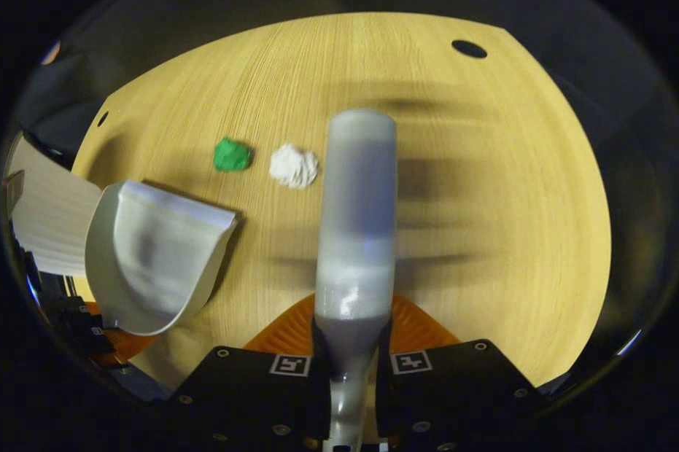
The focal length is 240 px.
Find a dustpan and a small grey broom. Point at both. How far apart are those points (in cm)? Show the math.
Dustpan: pixel (155, 256), depth ≈ 19.4 cm
Small grey broom: pixel (357, 205), depth ≈ 9.6 cm
Gap across the image ≈ 20.4 cm
Depth gap = 19.4 − 9.6 = 9.8 cm
Straight-line distance = √(gap across the image² + depth gap²) = √(20.4² + 9.8²) = 22.6 cm
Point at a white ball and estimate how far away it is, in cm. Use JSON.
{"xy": [294, 165], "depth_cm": 17.3}
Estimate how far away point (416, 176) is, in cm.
17.4
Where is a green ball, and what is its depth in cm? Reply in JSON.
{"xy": [232, 154], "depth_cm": 18.7}
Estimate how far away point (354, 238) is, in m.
0.10
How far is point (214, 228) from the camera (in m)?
0.19
